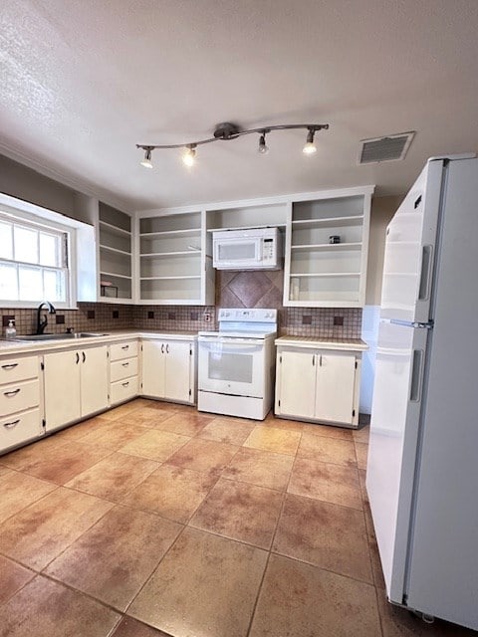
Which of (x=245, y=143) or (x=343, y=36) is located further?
(x=245, y=143)

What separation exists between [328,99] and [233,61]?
0.57m

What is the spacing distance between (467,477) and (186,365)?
8.71 ft

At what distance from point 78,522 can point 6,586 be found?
14.7 inches

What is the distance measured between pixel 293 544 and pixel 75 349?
2.32m

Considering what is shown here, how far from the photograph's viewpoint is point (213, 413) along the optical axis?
10.1ft

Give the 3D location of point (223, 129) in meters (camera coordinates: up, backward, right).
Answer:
(1.23, -1.85, -0.10)

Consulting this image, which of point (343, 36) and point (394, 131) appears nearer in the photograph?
point (343, 36)

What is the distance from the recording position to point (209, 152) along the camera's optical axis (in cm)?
218

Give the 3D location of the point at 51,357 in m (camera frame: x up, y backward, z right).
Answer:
(-0.34, -2.42, -1.61)

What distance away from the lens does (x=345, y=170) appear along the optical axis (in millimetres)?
2447

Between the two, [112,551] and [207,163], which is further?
[207,163]

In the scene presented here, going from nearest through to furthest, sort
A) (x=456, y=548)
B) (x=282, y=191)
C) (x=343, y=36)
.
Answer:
(x=456, y=548)
(x=343, y=36)
(x=282, y=191)

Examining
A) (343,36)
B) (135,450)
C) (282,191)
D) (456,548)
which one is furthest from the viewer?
(282,191)

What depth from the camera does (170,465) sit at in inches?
82.5

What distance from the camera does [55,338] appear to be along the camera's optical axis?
288cm

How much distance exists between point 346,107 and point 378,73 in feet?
0.86

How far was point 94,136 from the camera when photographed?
2002mm

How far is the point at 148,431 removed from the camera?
2.64m

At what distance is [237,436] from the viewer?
257 centimetres

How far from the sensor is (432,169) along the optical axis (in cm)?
96

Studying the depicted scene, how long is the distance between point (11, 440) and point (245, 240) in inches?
107

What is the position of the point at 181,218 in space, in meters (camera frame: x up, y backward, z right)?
(1.32, -3.73, -0.76)
